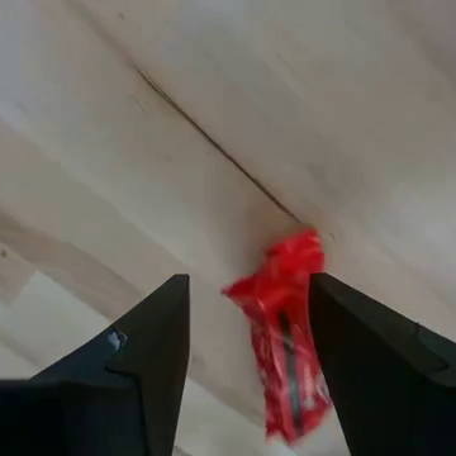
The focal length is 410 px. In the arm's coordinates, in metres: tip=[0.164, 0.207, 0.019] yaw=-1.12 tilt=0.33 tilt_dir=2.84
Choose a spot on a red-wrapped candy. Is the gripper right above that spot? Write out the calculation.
Red-wrapped candy: at (284, 332)
Going straight down, the gripper lands at: (265, 270)
Offset right in the picture ~ 0.008 m
Offset up in the picture ~ -0.016 m
Picture right, in the arm's axes = (cos(yaw), sin(yaw)) = (cos(-1.12), sin(-1.12)) = (0.436, -0.900)
Picture up, in the arm's axes = (-sin(yaw), cos(yaw)) = (0.900, 0.436)
Move = offset right * picture right + offset up * picture up = 0.008 * (0.436, -0.900) + (-0.016) * (0.900, 0.436) = (-0.011, -0.014) m
Target = tip + move = (0.164, 0.207) + (-0.011, -0.014) = (0.153, 0.193) m
Distance to move = sqrt((-0.011)**2 + (-0.014)**2) = 0.018 m
Lined up (within 0.02 m)? 0.018 < 0.02, so yes
